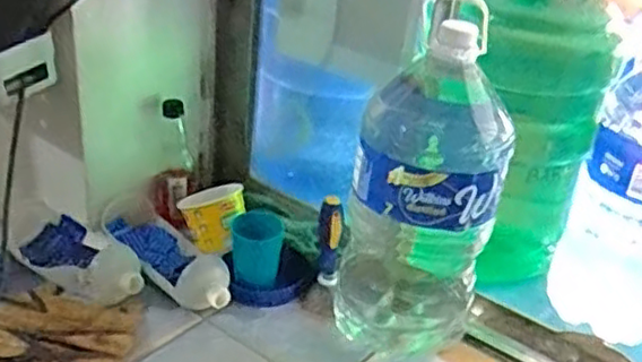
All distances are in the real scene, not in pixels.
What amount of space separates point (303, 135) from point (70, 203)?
0.357m

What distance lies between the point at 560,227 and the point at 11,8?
0.754 m

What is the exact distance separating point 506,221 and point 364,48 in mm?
308

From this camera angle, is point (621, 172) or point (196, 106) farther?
point (196, 106)

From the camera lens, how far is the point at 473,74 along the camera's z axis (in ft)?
2.675

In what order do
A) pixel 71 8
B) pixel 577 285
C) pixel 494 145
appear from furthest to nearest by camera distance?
pixel 577 285
pixel 71 8
pixel 494 145

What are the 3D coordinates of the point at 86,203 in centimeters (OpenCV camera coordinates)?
(-33.4, 3.2, 105.7)

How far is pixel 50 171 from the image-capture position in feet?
3.349

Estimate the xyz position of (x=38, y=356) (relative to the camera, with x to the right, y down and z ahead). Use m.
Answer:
(-0.322, 0.201, 0.842)

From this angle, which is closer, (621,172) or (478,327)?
(621,172)

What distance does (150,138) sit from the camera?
1.048m

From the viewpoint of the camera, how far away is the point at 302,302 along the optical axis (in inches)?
39.96

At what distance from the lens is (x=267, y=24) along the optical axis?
41.15 inches

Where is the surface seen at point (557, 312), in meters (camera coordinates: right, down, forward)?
(0.321, 0.178, 1.006)

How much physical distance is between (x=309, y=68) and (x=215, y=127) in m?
0.159

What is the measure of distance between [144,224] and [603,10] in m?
0.682

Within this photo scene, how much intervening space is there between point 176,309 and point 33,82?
333 mm

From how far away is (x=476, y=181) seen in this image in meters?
0.792

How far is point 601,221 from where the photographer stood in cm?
92.0

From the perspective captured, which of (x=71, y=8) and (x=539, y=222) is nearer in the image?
(x=71, y=8)

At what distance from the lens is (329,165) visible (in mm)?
1185

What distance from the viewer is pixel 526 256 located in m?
1.042

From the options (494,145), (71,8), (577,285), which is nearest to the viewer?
(494,145)
